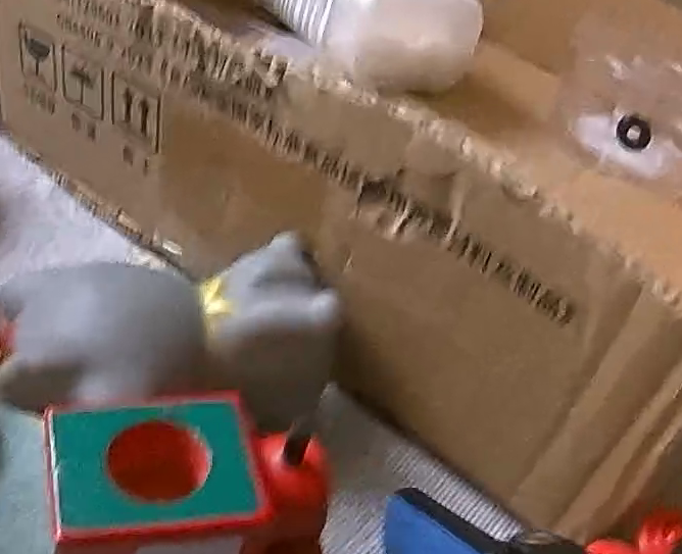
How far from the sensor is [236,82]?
6.93 inches

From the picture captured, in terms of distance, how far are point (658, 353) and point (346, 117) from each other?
80 millimetres

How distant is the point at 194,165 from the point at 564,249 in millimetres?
103

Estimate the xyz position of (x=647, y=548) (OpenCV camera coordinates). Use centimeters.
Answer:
(7.1, 5.7, 15.2)

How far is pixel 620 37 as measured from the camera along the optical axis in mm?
331

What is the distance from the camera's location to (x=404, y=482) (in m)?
0.19

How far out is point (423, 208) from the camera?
0.524 ft

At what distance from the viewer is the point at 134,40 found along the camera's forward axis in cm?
19.1

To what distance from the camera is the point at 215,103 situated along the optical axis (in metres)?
0.18

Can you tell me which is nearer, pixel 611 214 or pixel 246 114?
pixel 246 114

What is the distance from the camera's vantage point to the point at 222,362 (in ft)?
0.53

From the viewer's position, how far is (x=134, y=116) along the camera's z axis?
0.21 meters

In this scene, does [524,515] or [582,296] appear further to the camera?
[524,515]

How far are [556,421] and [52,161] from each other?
0.597 ft

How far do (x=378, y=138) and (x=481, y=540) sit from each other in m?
0.08

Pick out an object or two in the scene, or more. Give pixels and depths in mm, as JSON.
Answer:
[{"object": "train", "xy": [191, 513], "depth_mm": 117}, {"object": "box", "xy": [497, 268], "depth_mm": 154}]

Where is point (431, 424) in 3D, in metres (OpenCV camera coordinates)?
(0.023, 0.036, 0.185)

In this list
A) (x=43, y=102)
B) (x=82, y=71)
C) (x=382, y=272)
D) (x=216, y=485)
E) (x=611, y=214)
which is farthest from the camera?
(x=611, y=214)
